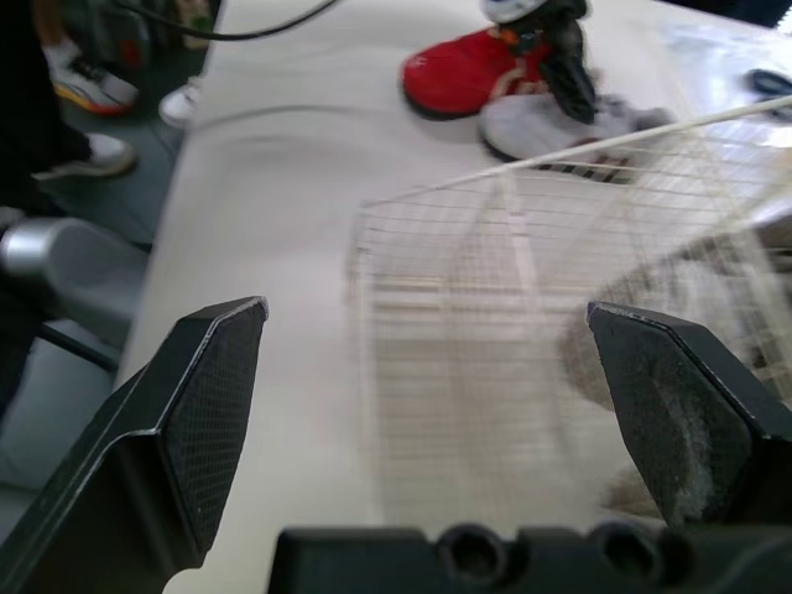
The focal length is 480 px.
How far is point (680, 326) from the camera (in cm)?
7.7
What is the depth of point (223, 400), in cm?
7.6
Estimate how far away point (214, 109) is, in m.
0.369
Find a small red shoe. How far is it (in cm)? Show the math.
Location: (454, 77)
Opposite edges: (406, 95), (544, 51)
Apparent span = sqrt((544 - 406)^2 + (95 - 51)^2) = 145 px
Real span ≈ 11.4 cm
Distance = focal length * real span / apparent span = 480 * 11.4 / 145 = 37.7 cm
